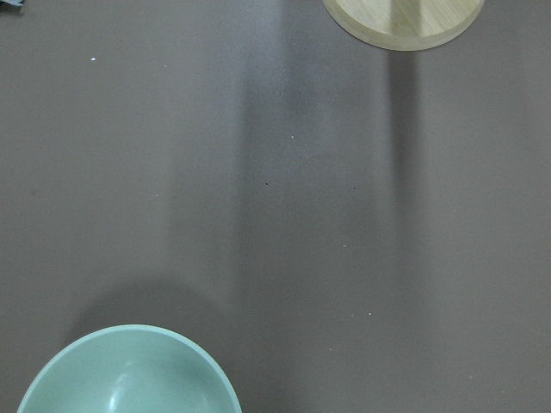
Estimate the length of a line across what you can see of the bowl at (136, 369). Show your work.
Physical size ≈ 10.5 cm
Edge pixels: (43, 369), (220, 369)
Size in the image = 220 - 43 = 177 px
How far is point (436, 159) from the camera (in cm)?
31.9
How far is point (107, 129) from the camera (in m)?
0.325
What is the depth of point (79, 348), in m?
0.242
